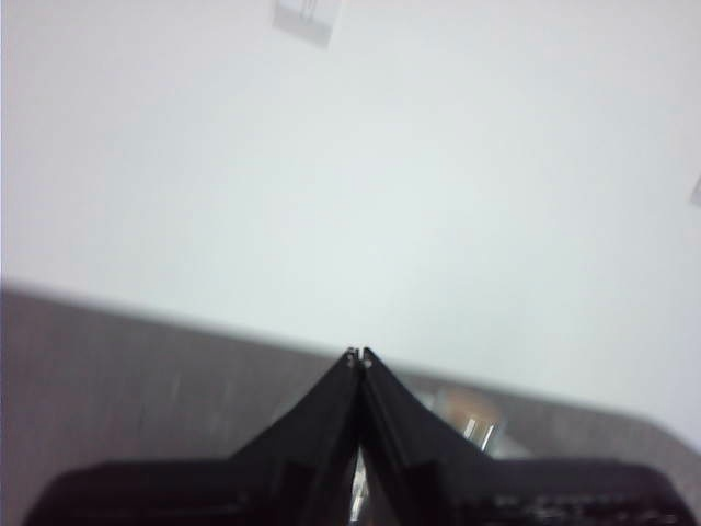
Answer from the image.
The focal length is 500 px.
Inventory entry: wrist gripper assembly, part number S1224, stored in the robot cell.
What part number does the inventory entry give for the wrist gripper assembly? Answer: The part number given is S1224.
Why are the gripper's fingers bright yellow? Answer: They aren't yellow; the gripper's fingers are black.
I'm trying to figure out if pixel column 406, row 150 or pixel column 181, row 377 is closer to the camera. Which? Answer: pixel column 181, row 377
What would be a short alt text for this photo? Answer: Blurry wrist-camera view with dark gripper fingers
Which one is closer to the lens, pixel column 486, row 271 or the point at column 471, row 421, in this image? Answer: the point at column 471, row 421
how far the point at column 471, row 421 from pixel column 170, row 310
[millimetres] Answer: 607mm
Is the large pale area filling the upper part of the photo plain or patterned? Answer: Plain, with no pattern
